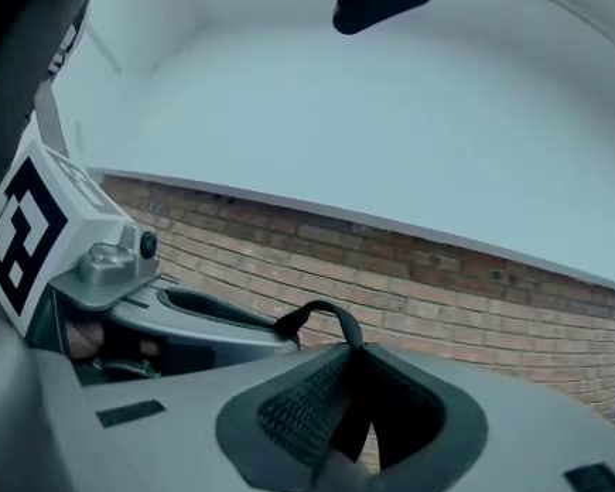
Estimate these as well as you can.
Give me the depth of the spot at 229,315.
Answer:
15.8 cm
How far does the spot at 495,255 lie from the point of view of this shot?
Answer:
53.0 cm
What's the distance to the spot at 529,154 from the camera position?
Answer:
52.9 cm
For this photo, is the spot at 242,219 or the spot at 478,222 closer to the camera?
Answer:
the spot at 478,222
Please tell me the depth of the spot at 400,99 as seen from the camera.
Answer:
71.9 cm
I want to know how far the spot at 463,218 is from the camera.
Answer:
53.5 cm
